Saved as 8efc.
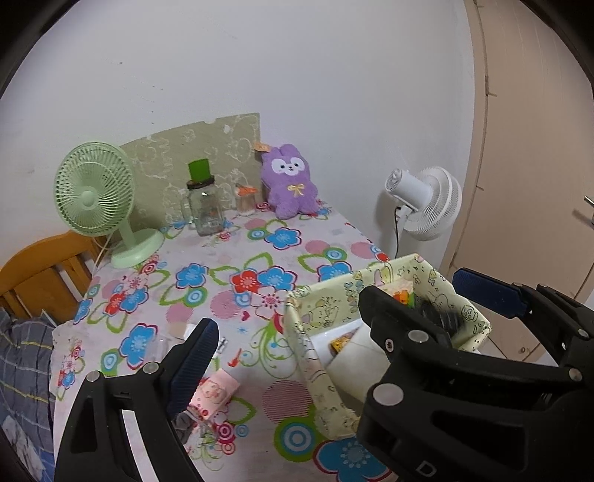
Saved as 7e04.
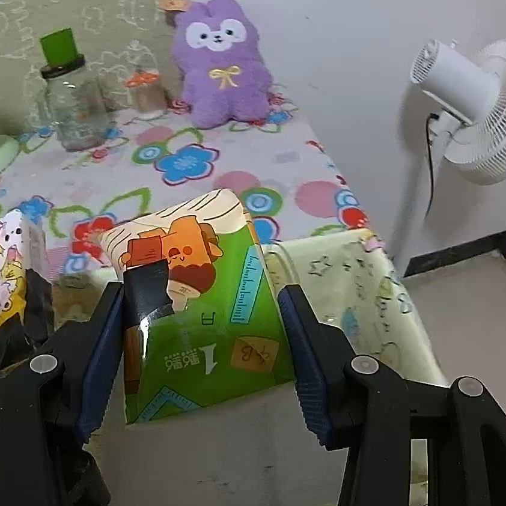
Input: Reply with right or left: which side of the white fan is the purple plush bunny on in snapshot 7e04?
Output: Left.
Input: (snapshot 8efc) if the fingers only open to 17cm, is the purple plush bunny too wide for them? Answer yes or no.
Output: No.
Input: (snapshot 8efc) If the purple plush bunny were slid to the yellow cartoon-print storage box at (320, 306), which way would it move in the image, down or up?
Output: Down.
